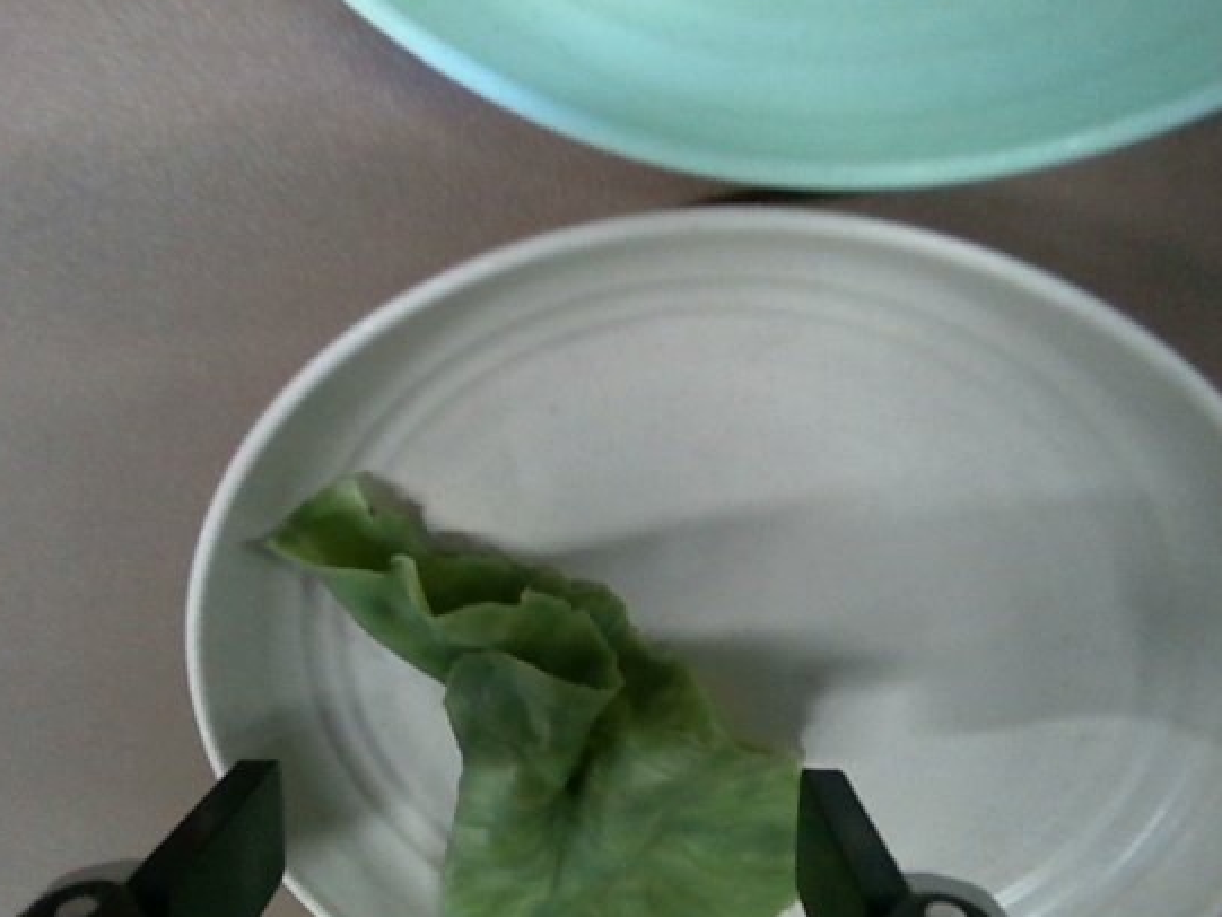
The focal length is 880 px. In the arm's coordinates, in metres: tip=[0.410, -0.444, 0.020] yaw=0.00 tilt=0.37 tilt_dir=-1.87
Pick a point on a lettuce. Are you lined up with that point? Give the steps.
Lettuce: pixel (590, 834)
Spot straight below the gripper: (546, 791)
Gap right in the picture: about 0.008 m
Gap up in the picture: about -0.015 m
Picture right, in the arm's axes = (cos(yaw), sin(yaw)) = (cos(0.00), sin(0.00)) = (1.000, 0.000)
Picture up, in the arm's axes = (-sin(yaw), cos(yaw)) = (0.000, 1.000)
Move = gap right * picture right + gap up * picture up = 0.008 * (1.000, 0.000) + (-0.015) * (0.000, 1.000) = (0.008, -0.015) m
New position = tip + move = (0.410, -0.444) + (0.008, -0.015) = (0.418, -0.459) m
Distance to move = sqrt(0.008^2 + (-0.015)^2) = 0.017 m
Lined up (within 0.02 m)? 0.017 < 0.02, so yes
